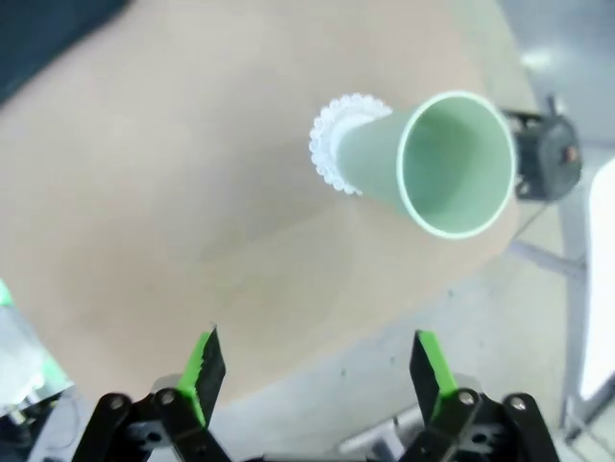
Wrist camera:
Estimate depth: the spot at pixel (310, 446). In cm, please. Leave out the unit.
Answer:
150.9
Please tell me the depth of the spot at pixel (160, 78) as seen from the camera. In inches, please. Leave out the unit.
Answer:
10.9
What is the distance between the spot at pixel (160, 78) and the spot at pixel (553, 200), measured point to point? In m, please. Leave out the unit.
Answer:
1.211
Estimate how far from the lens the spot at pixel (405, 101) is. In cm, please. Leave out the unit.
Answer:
32.8
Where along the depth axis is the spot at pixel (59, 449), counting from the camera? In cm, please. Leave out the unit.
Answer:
119.7
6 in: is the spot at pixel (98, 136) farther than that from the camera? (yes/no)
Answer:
Yes
